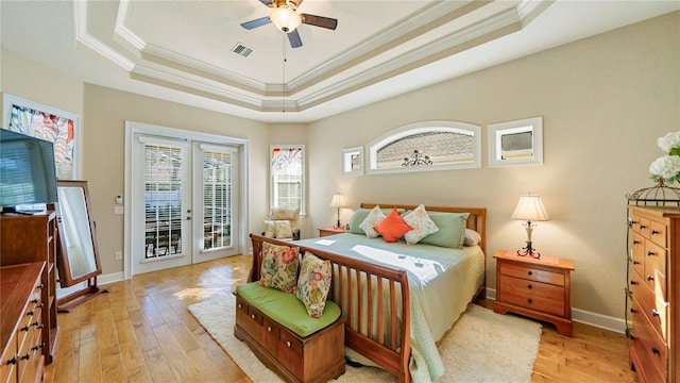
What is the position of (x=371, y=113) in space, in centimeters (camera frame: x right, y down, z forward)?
(55, -136, 452)

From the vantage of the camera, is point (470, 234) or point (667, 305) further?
point (470, 234)

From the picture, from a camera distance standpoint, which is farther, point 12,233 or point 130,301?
point 130,301

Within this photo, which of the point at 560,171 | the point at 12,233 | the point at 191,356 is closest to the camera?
the point at 12,233

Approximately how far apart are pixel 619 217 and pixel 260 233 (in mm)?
5329

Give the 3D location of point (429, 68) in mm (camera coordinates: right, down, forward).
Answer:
(1122, -1534, 3240)

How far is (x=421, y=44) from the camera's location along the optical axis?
9.89 feet

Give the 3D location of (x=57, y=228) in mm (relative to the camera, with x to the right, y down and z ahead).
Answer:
(-3098, 403, 2848)

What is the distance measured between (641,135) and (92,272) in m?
6.21

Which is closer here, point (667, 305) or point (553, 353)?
point (667, 305)

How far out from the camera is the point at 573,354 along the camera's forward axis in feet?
6.95

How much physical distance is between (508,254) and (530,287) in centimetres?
36

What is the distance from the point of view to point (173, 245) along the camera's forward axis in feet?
14.9

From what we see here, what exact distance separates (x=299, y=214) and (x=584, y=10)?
4.77 m

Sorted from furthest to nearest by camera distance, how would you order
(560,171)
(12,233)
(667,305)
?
(560,171)
(12,233)
(667,305)

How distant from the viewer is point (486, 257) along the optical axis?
322 cm

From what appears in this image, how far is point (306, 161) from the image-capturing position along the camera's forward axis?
5660 mm

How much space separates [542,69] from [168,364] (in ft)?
14.9

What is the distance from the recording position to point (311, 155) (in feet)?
18.3

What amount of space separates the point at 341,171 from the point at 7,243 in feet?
13.2

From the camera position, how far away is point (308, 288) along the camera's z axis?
195cm

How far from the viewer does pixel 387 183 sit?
169 inches

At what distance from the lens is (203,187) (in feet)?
16.1
